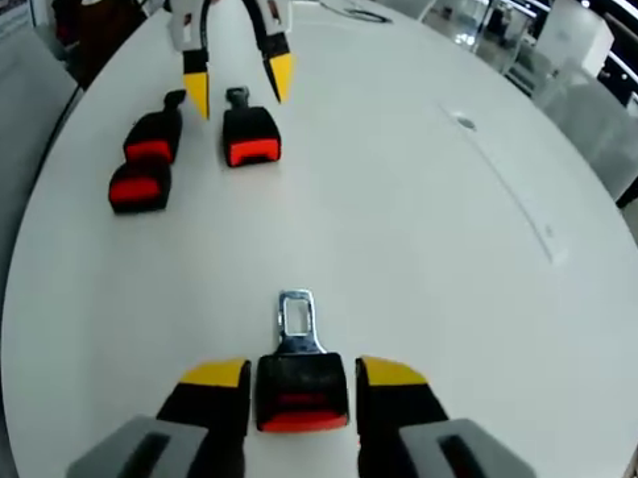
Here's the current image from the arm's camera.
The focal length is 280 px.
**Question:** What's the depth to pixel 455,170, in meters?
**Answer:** Pixel 455,170 sits about 0.301 m away.

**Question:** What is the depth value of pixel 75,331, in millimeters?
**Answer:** Looks like 135 mm.

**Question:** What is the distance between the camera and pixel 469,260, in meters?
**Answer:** The camera is 0.231 m from pixel 469,260.

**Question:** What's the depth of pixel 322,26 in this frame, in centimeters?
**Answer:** It's roughly 57.6 cm from the lens.

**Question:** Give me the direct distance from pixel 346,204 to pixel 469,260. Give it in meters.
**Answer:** The distance is about 0.127 m.

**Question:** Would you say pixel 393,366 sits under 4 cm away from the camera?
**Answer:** No

